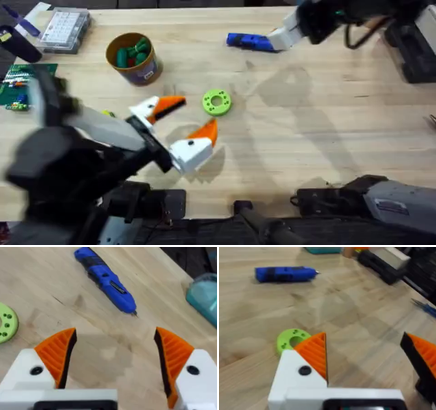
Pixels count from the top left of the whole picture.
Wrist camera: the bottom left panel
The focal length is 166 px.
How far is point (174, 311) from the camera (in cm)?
51.2
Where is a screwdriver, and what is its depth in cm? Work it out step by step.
Pixel: (107, 278)
Opposite edges: (99, 288), (115, 274)
Size in the image = sqrt((115 - 99)^2 + (288 - 274)^2) = 21 px
True size: about 5.4 cm
Distance from the camera = focal length * true size / size in the image = 166 * 5.4 / 21 = 42.7 cm
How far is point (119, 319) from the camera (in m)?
0.45
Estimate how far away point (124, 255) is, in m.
0.47
